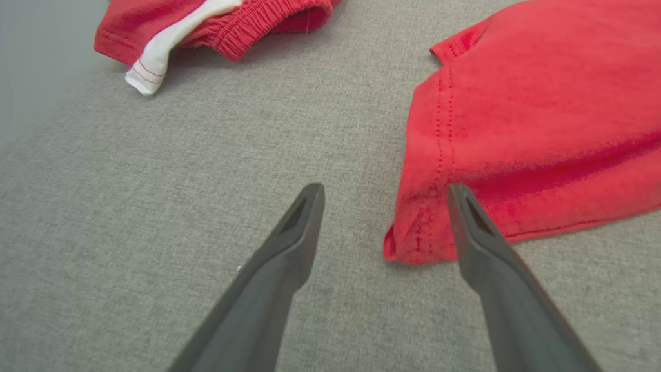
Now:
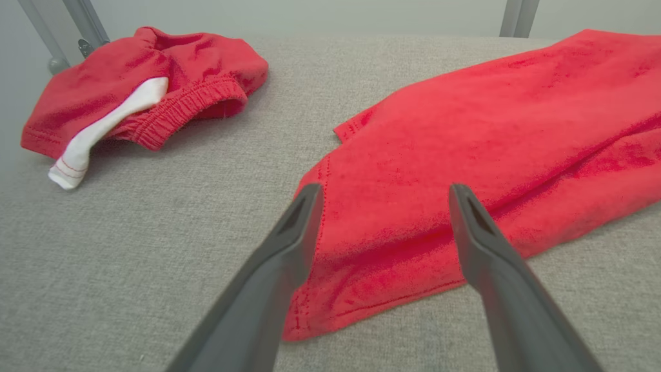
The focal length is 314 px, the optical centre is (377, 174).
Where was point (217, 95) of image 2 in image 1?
out of view
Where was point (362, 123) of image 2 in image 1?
[464, 42]
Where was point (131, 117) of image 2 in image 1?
[213, 19]
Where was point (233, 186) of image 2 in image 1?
[322, 102]
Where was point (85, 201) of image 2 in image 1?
[164, 108]
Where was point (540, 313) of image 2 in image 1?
on the gripper
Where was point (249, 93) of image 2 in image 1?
[333, 5]
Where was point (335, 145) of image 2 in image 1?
[432, 66]
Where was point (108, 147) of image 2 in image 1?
[183, 57]
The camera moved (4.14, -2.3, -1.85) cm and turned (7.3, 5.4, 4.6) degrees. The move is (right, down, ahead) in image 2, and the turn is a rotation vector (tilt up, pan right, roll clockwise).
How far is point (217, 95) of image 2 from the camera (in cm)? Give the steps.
Same point in image 1: out of view, so can't triangulate
Depth ≈ 21.8 cm
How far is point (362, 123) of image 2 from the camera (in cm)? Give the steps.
Same point in image 1: (464, 42)
Lens distortion: small
Corrected for the turn = (464, 42) rotated by (-7.3, -5.4, -4.6) degrees = (421, 84)
Disparity in x = 421 − 362 = 59 px
Pixels from centre = 421 − 377 = 44 px
Depth = (focal length × move right − pixels from centre × move ahead) ÷ disparity = (314 × 4.14 − 44 × (-1.85)) ÷ 59 = (1299.96 − (-81.4)) ÷ 59 = 1381.36 ÷ 59 = 23.4 cm
